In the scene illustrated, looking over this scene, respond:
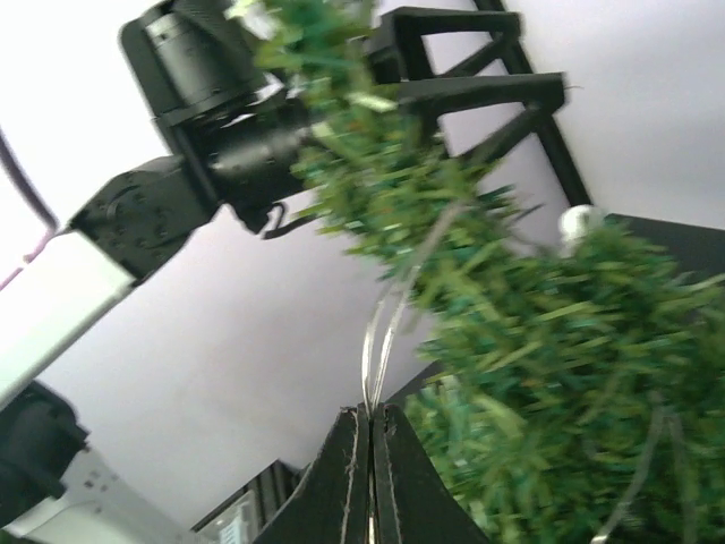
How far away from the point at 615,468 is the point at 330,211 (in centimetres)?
13.7

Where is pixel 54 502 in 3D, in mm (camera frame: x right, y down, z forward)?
(-244, 185, 353)

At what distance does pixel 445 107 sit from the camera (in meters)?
0.197

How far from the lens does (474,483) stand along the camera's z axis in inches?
6.22

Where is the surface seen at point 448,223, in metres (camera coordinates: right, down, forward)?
(0.023, -0.012, 0.111)

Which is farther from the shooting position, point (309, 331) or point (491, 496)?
point (309, 331)

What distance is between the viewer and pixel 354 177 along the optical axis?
116mm

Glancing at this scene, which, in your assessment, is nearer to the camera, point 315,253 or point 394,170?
point 394,170

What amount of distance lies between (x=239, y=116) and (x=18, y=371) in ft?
0.750

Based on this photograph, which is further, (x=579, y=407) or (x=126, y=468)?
(x=126, y=468)

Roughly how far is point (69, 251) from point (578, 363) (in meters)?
0.292

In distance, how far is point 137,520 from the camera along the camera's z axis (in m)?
0.403

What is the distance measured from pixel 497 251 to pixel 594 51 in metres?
0.627

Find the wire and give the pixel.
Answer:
[382,329]

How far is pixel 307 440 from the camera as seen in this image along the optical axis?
798mm

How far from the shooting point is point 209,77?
0.247m

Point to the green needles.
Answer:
(532,375)

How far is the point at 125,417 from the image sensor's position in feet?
2.278

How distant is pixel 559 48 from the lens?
2.106 feet
